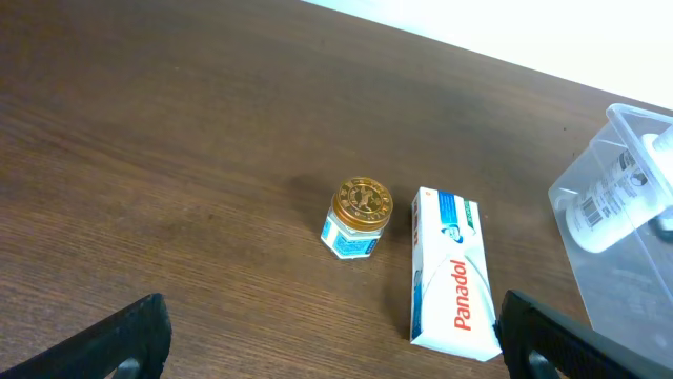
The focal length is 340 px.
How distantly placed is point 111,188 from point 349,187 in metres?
0.177

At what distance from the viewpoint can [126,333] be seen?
0.248ft

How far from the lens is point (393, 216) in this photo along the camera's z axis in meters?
0.291

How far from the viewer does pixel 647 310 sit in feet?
0.705

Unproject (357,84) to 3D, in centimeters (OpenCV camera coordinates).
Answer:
(2.3, -12.8, 41.7)

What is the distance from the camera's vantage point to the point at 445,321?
0.208 meters

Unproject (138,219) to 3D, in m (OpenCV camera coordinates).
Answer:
(-0.141, 0.021, 0.239)

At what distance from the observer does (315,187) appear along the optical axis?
29.3 centimetres

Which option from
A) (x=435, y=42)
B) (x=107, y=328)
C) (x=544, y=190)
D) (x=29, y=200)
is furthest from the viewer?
(x=435, y=42)

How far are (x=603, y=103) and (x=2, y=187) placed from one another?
0.728m

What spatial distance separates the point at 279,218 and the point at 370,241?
0.248 feet

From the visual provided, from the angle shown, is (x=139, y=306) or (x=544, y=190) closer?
(x=139, y=306)

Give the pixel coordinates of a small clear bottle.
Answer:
(355, 223)

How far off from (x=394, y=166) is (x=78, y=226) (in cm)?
25.7

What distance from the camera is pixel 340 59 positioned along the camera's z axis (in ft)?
1.475

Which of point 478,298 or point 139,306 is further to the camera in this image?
point 478,298

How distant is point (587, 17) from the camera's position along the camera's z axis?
0.507m

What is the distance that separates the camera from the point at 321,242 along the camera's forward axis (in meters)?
0.258
